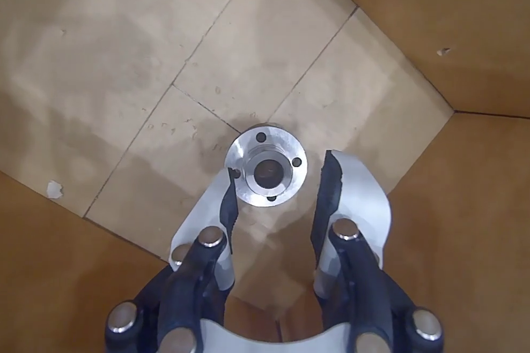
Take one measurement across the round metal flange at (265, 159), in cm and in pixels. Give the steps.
Actual size ≈ 5.5 cm
Edges: (252, 127), (283, 203)
Size in pixels = sqrt((283 - 252)^2 + (203 - 127)^2) = 82 px
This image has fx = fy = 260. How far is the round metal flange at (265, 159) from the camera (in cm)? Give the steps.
Depth = focal length * actual size / size in pixels = 260 * 5.5 / 82 = 17.4 cm
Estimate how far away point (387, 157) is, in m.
0.197
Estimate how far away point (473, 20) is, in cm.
10.6
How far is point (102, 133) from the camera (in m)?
0.158
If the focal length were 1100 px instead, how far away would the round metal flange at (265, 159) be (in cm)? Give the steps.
Depth = focal length * actual size / size in pixels = 1100 * 5.5 / 82 = 73.8 cm
